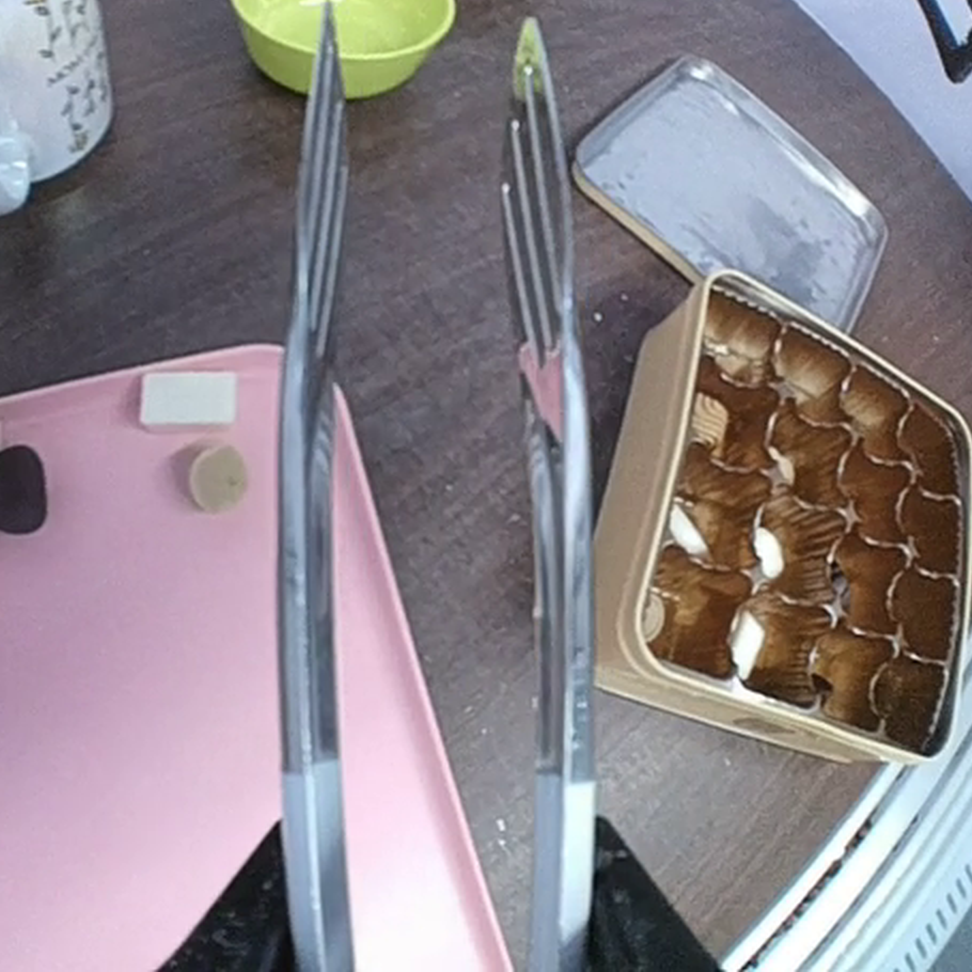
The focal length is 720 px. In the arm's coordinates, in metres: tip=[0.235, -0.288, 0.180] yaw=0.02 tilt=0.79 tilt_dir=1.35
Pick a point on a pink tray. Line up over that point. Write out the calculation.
Pink tray: pixel (69, 785)
Where the gripper would land: (333, 772)
Gap right in the image ≈ -0.098 m
Gap up in the image ≈ -0.012 m
Image right, in the arm's axes = (cos(yaw), sin(yaw)) = (cos(0.02), sin(0.02)) = (1.000, 0.020)
Image up, in the arm's axes = (-sin(yaw), cos(yaw)) = (-0.020, 1.000)
Move = gap right × image right + gap up × image up = -0.098 × (1.000, 0.020) + (-0.012) × (-0.020, 1.000) = (-0.098, -0.014) m
New position = tip + move = (0.235, -0.288) + (-0.098, -0.014) = (0.137, -0.302) m
Distance to move = √((-0.098)² + (-0.014)²) = 0.099 m
Lined up before moving (within 0.02 m)? 0.099 ≥ 0.02, so no
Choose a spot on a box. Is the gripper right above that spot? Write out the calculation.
Box: pixel (787, 528)
Where the gripper would land: (333, 772)
Gap right in the image ≈ 0.190 m
Gap up in the image ≈ 0.095 m
Image right, in the arm's axes = (cos(yaw), sin(yaw)) = (cos(0.02), sin(0.02)) = (1.000, 0.020)
Image up, in the arm's axes = (-sin(yaw), cos(yaw)) = (-0.020, 1.000)
Move = gap right × image right + gap up × image up = 0.190 × (1.000, 0.020) + 0.095 × (-0.020, 1.000) = (0.188, 0.099) m
New position = tip + move = (0.235, -0.288) + (0.188, 0.099) = (0.423, -0.189) m
Distance to move = √(0.188² + 0.099²) = 0.212 m
Lined up (within 0.02 m)? 0.212 ≥ 0.02, so no
